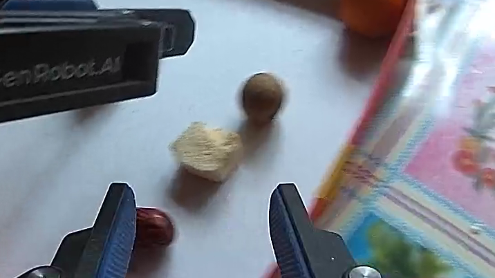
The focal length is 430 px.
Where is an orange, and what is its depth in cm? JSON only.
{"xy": [370, 8], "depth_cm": 19.7}
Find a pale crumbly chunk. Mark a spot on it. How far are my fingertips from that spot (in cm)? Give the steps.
Where the fingertips would meet: pixel (199, 207), depth ≈ 12.9 cm
Pale crumbly chunk: pixel (209, 152), depth ≈ 17.4 cm
Ahead = object depth - fingertip depth = 17.4 - 12.9 = 4.5 cm
Right of the fingertips ≈ 0.5 cm
Down from the fingertips ≈ -1.1 cm
Straight-line distance = sqrt(ahead^2 + right^2 + down^2) = sqrt(4.5^2 + 0.5^2 + (-1.1)^2) = 4.7 cm
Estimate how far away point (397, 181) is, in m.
0.163
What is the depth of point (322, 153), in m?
0.178
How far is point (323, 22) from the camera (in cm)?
22.9
